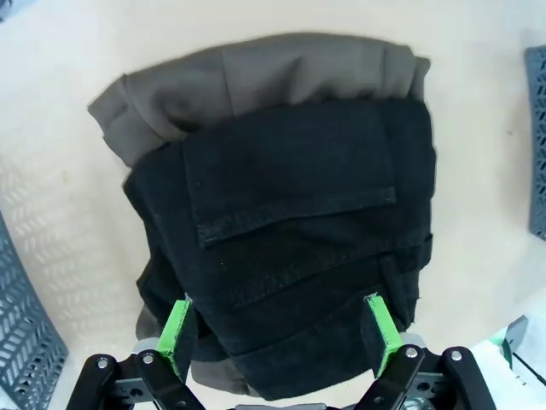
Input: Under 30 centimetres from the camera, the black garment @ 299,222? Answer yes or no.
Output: Yes.
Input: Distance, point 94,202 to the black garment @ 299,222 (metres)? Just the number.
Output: 0.199
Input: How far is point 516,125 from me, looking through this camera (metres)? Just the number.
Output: 0.301
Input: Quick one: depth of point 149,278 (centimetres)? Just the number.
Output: 21.3
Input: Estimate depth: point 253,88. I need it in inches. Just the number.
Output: 7.2
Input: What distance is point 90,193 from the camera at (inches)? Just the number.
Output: 9.9
